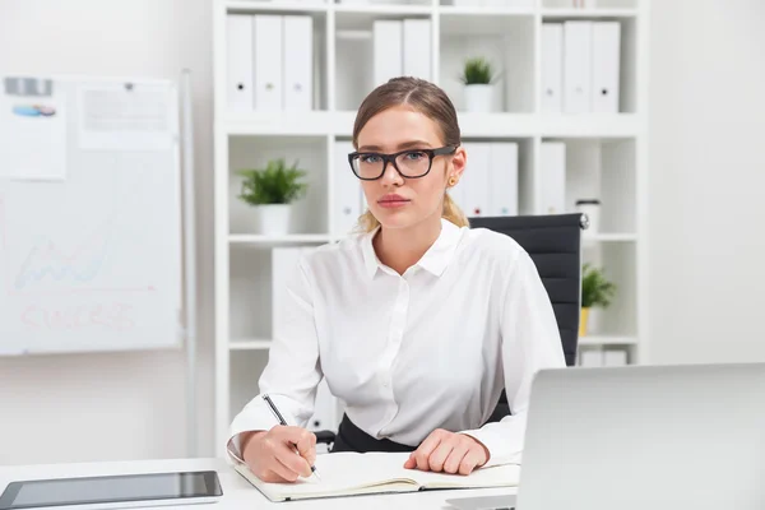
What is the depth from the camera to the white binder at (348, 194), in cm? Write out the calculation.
Opposite edges: (348, 140), (348, 233)
Real size across the line of sight ≈ 32.3 cm
Apparent size = 233 - 140 = 93 px
Focal length ≈ 820 px
Distance = focal length * real size / apparent size = 820 * 32.3 / 93 = 284.8 cm
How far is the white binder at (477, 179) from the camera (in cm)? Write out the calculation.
Opposite edges: (475, 142), (475, 215)
Real size across the line of sight ≈ 25.7 cm
Apparent size = 215 - 142 = 73 px
Distance = focal length * real size / apparent size = 820 * 25.7 / 73 = 288.7 cm
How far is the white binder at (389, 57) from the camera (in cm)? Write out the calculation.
Opposite edges: (384, 19), (384, 83)
Real size across the line of sight ≈ 21.8 cm
Apparent size = 83 - 19 = 64 px
Distance = focal length * real size / apparent size = 820 * 21.8 / 64 = 279.3 cm
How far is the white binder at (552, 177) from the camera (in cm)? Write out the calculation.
Opposite edges: (552, 141), (552, 214)
Real size across the line of sight ≈ 25.8 cm
Apparent size = 214 - 141 = 73 px
Distance = focal length * real size / apparent size = 820 * 25.8 / 73 = 289.8 cm
